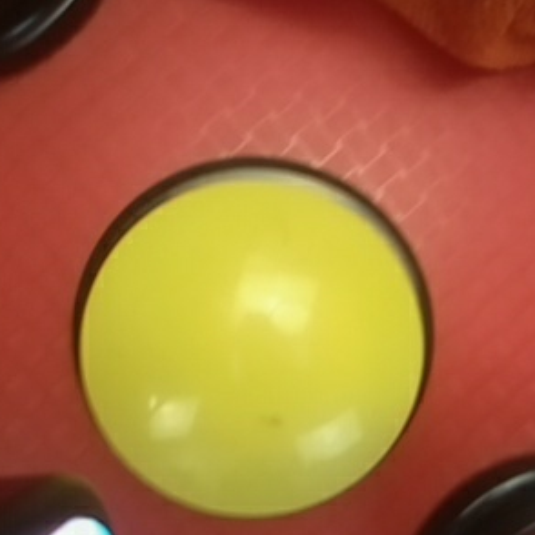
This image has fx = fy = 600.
> Hey, how wide's the yellow button at [253, 328]?
A) 336 millimeters B) 73 millimeters C) 720 millimeters D) 156 millimeters
B
